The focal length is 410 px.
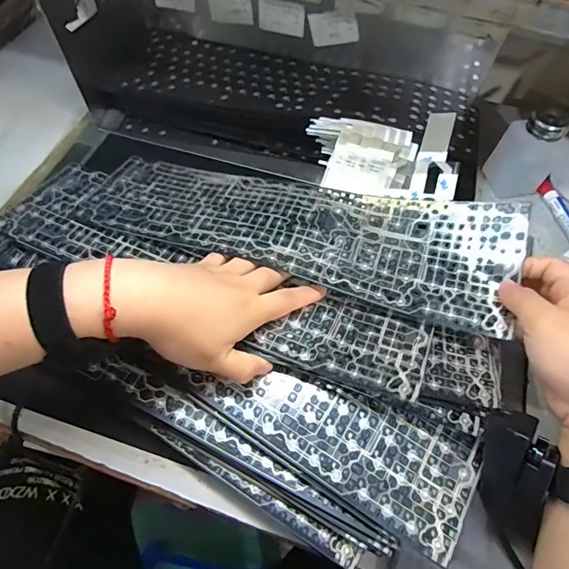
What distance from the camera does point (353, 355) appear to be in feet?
1.072

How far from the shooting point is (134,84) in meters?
0.521

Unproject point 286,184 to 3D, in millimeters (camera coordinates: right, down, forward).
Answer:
(2, -106, 433)

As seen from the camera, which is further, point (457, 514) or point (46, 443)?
point (46, 443)

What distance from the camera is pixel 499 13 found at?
29.9cm

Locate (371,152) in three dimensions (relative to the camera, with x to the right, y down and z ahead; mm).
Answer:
(94, -142, 437)

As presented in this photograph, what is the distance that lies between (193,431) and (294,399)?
84 millimetres

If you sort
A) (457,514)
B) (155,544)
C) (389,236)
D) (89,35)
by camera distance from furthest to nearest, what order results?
(155,544) > (89,35) > (389,236) > (457,514)

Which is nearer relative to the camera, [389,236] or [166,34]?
[389,236]

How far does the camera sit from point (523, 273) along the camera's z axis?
336 millimetres

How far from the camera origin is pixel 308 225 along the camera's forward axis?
0.389 m

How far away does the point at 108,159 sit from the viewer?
53.8 cm

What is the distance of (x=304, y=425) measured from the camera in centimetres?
31.7

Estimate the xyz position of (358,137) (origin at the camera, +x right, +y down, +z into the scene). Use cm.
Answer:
(8.2, -16.1, 44.6)

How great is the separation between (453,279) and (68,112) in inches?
20.95

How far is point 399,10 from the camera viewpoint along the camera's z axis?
47.4 centimetres

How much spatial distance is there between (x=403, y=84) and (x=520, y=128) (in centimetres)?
15.3

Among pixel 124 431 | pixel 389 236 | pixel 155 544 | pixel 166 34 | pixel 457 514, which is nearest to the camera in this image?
pixel 457 514

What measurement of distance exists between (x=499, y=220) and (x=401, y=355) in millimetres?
149

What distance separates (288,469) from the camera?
0.311 meters

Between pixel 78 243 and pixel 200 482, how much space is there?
248 millimetres

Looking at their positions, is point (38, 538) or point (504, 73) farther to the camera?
point (504, 73)

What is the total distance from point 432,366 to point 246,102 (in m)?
0.380
